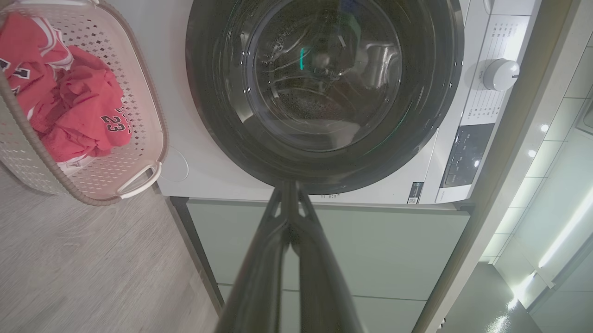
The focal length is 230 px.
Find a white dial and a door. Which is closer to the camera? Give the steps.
White dial: at (500, 74), depth: about 40.1 cm
Door: at (324, 92), depth: about 48.2 cm
Comparison: 40.1 < 48.2
Answer: white dial
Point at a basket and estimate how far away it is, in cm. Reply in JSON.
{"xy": [138, 120], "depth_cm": 48.1}
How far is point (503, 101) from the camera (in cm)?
45.0
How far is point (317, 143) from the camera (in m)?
0.53
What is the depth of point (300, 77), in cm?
48.2
